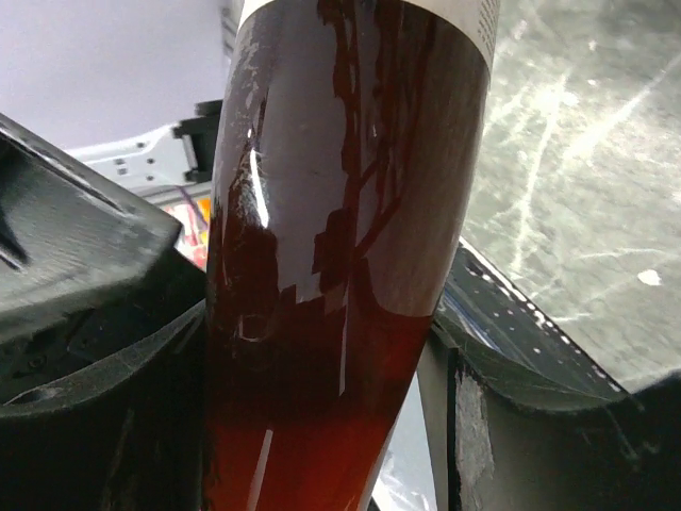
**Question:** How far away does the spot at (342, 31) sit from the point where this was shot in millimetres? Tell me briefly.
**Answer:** 100 millimeters.

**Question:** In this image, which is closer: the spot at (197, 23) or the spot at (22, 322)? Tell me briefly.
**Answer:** Closer: the spot at (22, 322)

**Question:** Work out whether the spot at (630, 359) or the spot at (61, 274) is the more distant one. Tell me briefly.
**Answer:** Farther: the spot at (630, 359)

